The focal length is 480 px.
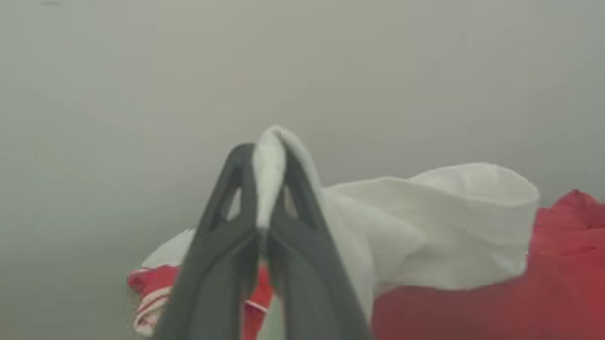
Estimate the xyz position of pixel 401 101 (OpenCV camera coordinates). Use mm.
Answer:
(108, -75, 511)

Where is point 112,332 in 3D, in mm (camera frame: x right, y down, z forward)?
(-115, 98, 287)

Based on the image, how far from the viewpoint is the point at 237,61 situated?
449 mm

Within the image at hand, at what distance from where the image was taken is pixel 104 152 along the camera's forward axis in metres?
0.467

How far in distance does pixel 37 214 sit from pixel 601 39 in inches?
25.58

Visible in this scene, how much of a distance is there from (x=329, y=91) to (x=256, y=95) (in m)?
0.077

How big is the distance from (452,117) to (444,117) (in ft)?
0.034

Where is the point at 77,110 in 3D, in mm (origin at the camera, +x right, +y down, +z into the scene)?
(-218, -58, 440)

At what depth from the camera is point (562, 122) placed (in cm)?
57.0

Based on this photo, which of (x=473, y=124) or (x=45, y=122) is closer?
(x=45, y=122)

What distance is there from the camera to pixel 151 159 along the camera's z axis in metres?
0.482

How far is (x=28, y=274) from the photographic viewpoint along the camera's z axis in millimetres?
331

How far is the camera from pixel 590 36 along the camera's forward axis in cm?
52.0

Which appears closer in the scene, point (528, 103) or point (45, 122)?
point (45, 122)

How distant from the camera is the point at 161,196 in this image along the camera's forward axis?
1.660 feet

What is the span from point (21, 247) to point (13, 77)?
0.196m

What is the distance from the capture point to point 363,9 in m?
0.450

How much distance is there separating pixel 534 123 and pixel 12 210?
592 mm

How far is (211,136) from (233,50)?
0.094 m

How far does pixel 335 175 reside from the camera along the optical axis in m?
0.539

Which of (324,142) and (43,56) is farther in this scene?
(324,142)
